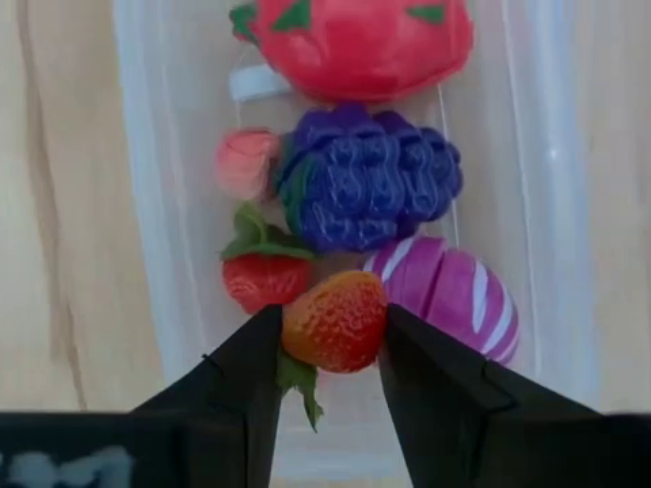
Is the spot at (337, 114) at a shallower depth than the red strawberry at (335, 321)?

no

Compute the depth of the red-magenta fruit at (351, 41) in camera coordinates. Measure in centimetres. Round it.

13

From where this photo was taken, how far away is the small strawberry at (265, 277), in centimetres? Round it.

15

Between the spot at (623, 342) and the spot at (2, 449), which is further from where the shot was taken?

spot at (623, 342)

Depth reading at the spot at (34, 247), in centimetres? Round it.

19

Tell me the distance between the camera and the spot at (164, 244). Measure in centimetres. Round it.

18

